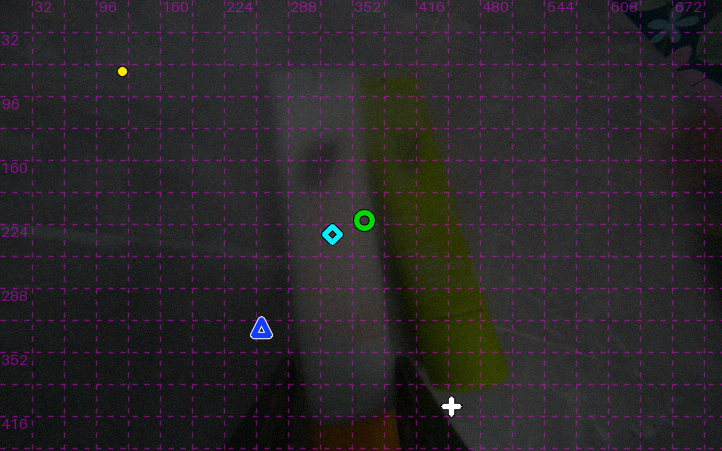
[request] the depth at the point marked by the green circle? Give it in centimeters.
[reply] 9.7 cm
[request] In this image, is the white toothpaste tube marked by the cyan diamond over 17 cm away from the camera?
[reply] nope
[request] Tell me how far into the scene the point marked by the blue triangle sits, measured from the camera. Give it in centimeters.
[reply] 9.6 cm
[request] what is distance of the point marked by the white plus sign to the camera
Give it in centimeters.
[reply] 10.5 cm
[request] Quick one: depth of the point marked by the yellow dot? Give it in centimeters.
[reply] 11.4 cm
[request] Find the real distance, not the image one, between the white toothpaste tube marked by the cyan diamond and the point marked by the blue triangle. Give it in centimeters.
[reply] 4.4 cm
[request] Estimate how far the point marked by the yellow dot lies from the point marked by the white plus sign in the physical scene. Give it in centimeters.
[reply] 20.2 cm
